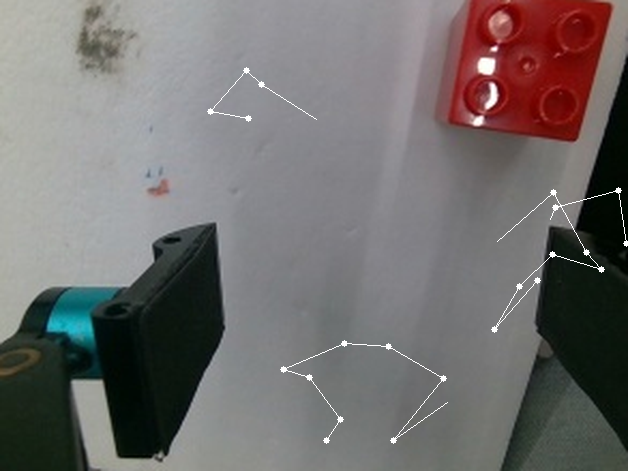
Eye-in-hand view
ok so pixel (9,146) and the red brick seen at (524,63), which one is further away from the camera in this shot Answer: pixel (9,146)
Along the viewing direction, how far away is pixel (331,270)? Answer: 17.0 centimeters
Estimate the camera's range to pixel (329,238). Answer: 16.7 centimeters
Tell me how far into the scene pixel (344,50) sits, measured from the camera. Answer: 15.1 centimeters
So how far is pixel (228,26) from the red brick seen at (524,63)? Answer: 9.8 centimeters
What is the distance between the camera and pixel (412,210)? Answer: 15.9 centimeters
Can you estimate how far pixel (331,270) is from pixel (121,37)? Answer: 11.0 centimeters
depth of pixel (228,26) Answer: 15.6 centimeters
